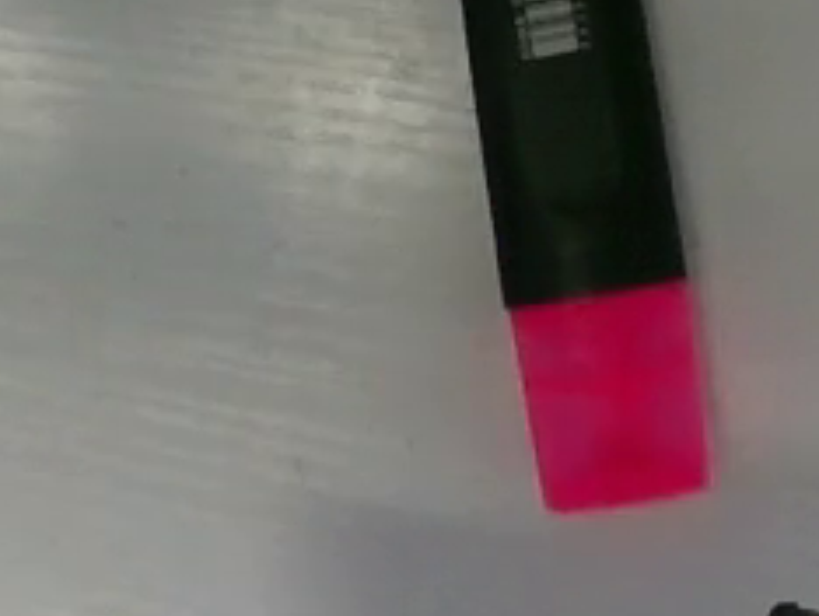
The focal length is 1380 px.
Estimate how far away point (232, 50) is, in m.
0.22
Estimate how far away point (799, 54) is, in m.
0.20
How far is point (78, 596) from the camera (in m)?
0.24
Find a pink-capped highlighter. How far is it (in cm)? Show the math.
Position in the image: (575, 141)
Endpoints: (483, 162), (662, 130)
Size in the image = √((662 - 483)² + (162 - 130)²) = 182 px
Physical size ≈ 2.6 cm
Depth = focal length · physical size / size in the image = 1380 · 2.6 / 182 = 19.7 cm
